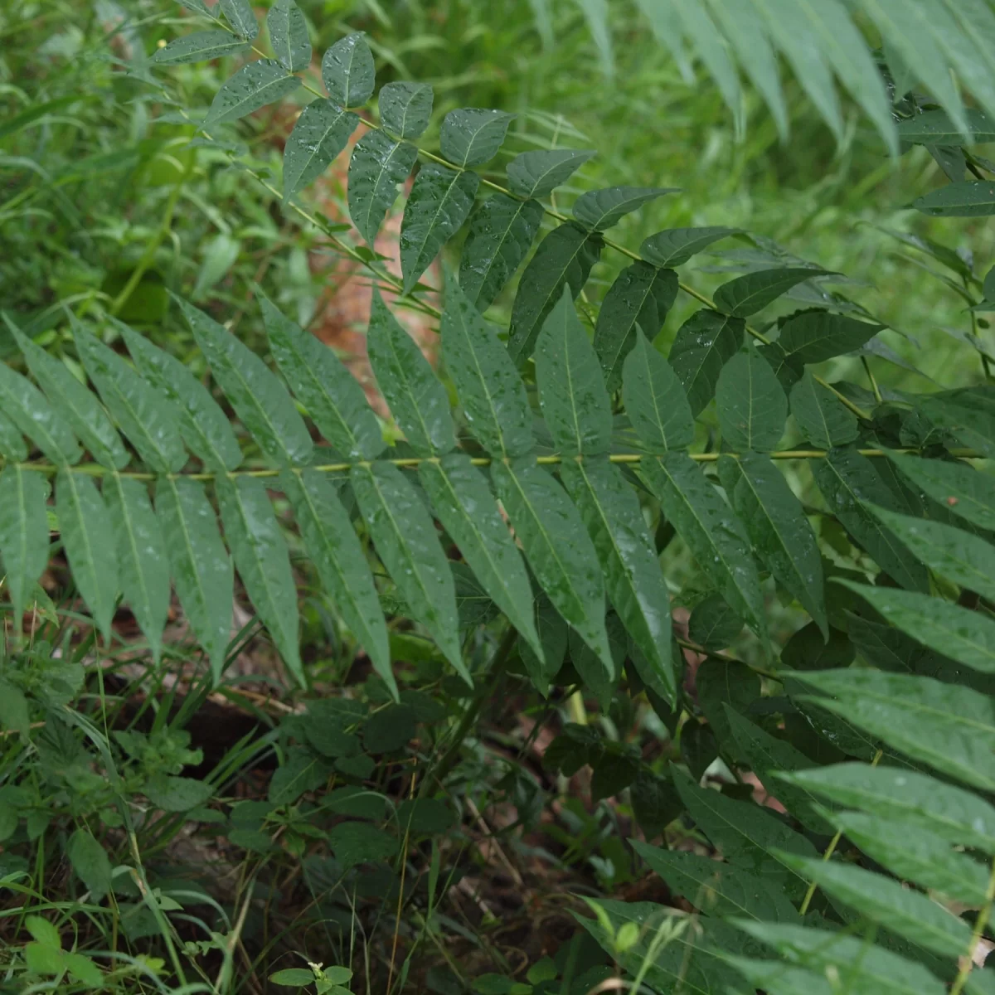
| camera range to the dark green leaflet at pixel (627,559) | 74.9 cm |
| depth to the point at (842,36) | 62.4 cm |
| the point at (405,570) camera distance | 71.6 cm |
